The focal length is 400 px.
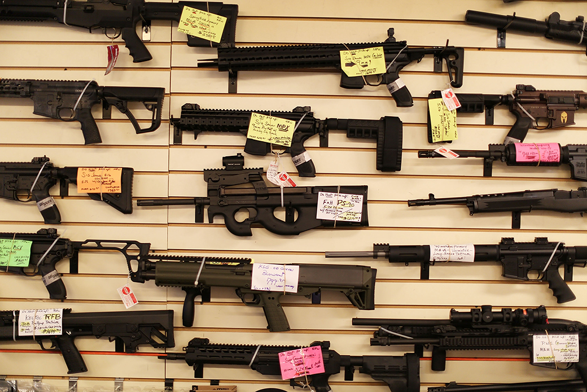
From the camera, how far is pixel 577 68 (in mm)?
3033

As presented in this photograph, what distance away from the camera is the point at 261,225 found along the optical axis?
9.75ft

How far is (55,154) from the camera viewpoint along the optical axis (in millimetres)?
3023

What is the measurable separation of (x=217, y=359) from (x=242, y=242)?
83cm

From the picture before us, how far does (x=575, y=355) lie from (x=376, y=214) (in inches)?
66.1

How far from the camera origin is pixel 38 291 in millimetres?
3027

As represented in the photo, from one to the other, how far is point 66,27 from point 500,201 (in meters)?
3.44

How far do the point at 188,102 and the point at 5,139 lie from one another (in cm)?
140

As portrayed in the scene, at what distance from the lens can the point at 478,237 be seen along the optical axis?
299 cm

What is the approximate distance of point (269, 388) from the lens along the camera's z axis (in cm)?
294

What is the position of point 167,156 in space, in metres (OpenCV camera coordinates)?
(-0.93, -0.29, 2.99)

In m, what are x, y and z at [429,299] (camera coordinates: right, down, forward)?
(1.00, 0.76, 2.97)

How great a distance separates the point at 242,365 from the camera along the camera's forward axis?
9.40 ft

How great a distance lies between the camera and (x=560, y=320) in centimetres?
293

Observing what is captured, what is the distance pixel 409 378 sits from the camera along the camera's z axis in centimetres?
280

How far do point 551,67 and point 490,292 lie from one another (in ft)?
5.74

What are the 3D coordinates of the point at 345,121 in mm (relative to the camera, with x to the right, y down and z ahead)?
(375, -533, 2900)

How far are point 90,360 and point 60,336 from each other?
0.94ft
